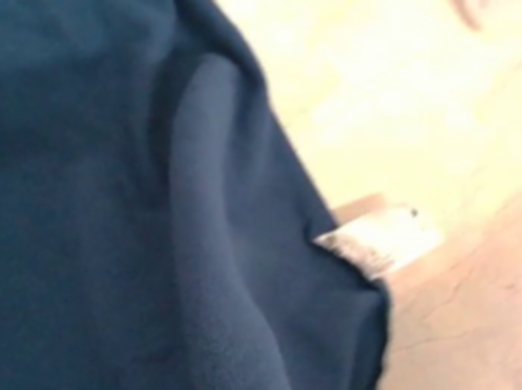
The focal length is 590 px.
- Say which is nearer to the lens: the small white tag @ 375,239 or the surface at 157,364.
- The surface at 157,364.
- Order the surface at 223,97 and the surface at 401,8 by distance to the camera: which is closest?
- The surface at 223,97.
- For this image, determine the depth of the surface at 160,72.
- 27.9 cm.
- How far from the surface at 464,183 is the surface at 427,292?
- 8.6 cm.
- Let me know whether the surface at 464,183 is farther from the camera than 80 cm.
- No.
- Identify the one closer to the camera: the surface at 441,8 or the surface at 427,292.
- The surface at 427,292.
